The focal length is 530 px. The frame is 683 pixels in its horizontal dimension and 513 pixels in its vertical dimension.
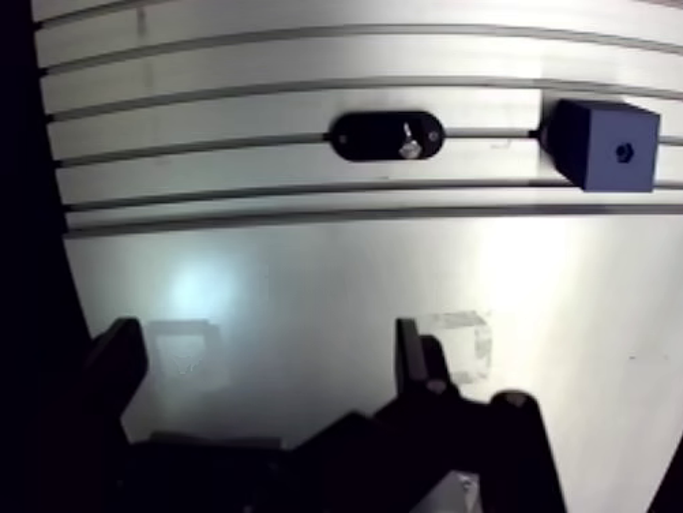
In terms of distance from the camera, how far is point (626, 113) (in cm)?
39.5

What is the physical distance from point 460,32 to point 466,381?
14.93 inches

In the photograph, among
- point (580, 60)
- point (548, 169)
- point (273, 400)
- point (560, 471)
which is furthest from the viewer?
point (560, 471)

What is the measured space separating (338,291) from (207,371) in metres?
0.184

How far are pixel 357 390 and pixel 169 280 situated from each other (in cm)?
24.3

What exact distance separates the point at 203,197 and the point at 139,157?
0.256 ft

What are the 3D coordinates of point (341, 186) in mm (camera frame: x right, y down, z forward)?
(0, -68, 502)

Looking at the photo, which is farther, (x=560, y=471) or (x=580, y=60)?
(x=560, y=471)

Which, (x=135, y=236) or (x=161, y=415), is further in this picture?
(x=161, y=415)

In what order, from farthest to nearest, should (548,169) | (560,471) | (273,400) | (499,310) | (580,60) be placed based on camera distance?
(560,471) → (273,400) → (499,310) → (548,169) → (580,60)

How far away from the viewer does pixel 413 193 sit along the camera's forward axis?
0.502 meters

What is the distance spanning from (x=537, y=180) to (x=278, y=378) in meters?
0.354

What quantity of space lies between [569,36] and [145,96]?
0.412 meters

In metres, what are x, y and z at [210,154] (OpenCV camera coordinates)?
(-0.126, -0.098, 0.487)

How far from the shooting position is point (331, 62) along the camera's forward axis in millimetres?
450

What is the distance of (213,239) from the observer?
51.0 cm

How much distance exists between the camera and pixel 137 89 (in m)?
0.459

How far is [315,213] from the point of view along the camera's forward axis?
1.676ft

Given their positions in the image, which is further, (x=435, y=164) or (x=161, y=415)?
(x=161, y=415)

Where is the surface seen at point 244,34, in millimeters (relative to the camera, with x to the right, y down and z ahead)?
(-90, -204, 445)

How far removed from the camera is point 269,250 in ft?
1.690

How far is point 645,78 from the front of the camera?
0.444m

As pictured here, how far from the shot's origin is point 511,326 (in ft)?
1.807
